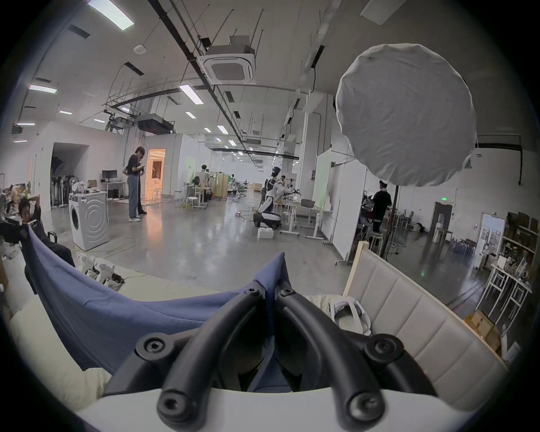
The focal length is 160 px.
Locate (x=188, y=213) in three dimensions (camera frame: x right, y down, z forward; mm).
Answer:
(-2502, -95, 4482)

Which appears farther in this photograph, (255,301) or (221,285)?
(221,285)

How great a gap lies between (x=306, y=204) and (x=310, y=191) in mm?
2153

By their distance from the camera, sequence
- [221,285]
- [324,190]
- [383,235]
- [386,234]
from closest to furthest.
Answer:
[386,234] → [221,285] → [383,235] → [324,190]

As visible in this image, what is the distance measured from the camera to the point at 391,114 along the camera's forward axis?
0.528 m

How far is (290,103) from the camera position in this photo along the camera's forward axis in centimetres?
531.3

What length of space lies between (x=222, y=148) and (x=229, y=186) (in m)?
1.854

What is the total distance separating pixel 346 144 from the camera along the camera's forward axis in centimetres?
583.0

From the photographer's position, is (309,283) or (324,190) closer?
(309,283)

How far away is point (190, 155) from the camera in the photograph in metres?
6.406

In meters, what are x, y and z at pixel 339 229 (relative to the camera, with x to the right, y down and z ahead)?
(1.388, 0.263, 3.005)

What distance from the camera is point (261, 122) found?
6.512m

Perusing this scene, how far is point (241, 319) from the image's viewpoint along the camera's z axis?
0.066 m

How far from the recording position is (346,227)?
269.0 cm

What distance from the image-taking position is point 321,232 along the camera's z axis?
13.617ft

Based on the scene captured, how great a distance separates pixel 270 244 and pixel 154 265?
206.5cm

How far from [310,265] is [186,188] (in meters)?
6.171

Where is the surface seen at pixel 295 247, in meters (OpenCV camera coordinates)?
(0.490, 0.608, 3.033)

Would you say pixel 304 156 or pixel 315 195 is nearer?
pixel 315 195

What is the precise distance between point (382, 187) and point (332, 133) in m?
3.414

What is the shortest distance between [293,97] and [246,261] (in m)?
5.943

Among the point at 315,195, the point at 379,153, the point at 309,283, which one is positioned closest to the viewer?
the point at 379,153

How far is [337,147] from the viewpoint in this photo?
5765 mm
